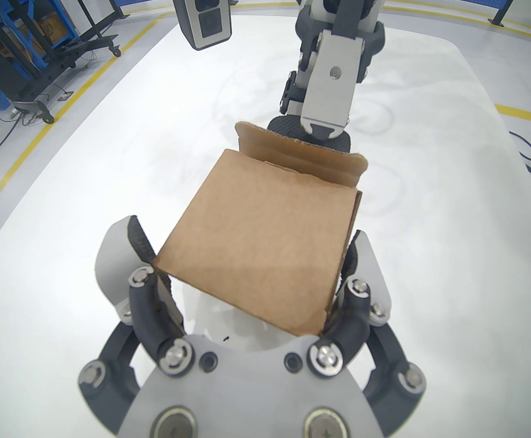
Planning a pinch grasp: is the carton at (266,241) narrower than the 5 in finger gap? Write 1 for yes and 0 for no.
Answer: 1
